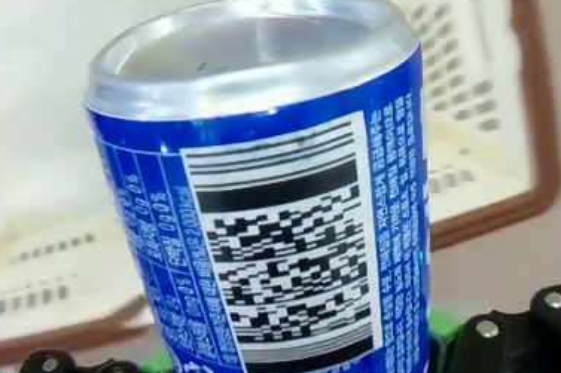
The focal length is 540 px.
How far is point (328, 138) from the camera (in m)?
0.08
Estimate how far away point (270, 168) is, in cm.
7.7
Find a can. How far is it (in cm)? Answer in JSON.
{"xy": [256, 118], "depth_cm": 7.4}
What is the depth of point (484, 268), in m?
0.49
